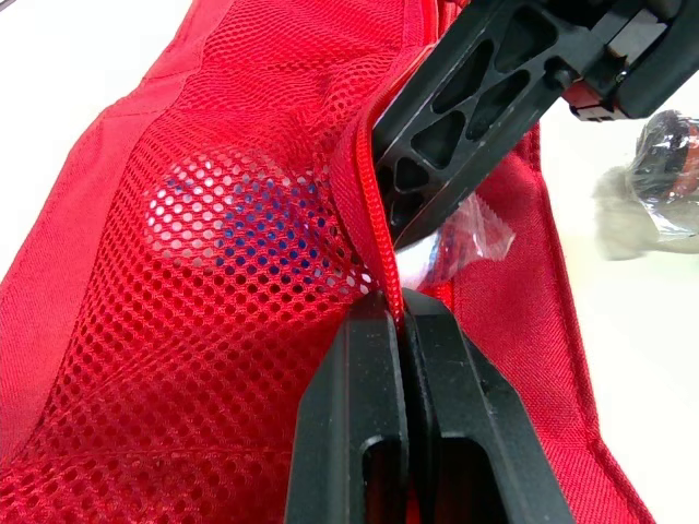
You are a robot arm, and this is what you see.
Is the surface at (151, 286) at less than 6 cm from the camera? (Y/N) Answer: N
